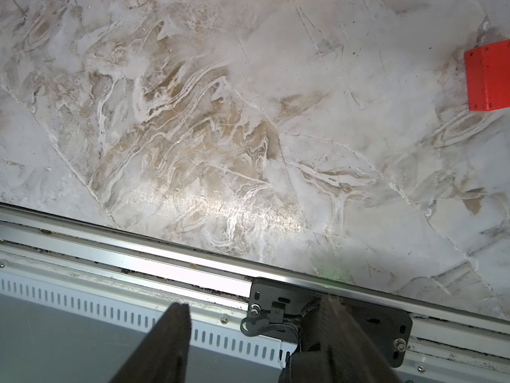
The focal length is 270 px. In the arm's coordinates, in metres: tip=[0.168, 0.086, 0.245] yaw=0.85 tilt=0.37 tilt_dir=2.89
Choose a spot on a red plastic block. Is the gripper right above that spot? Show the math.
Red plastic block: at (490, 60)
Going straight down, the gripper lands at: (290, 180)
Gap right in the picture ≈ 0.185 m
Gap up in the picture ≈ 0.120 m
Picture right, in the arm's axes = (cos(yaw), sin(yaw)) = (cos(0.85), sin(0.85)) = (0.660, 0.751)
Picture up, in the arm's axes = (-sin(yaw), cos(yaw)) = (-0.751, 0.660)
Move = gap right * picture right + gap up * picture up = 0.185 * (0.660, 0.751) + 0.120 * (-0.751, 0.660) = (0.032, 0.218) m
New position = tip + move = (0.168, 0.086) + (0.032, 0.218) = (0.200, 0.304) m
Length of the move = sqrt(0.032^2 + 0.218^2) = 0.220 m
Lined up (within 0.02 m)? 0.220 >= 0.02, so no
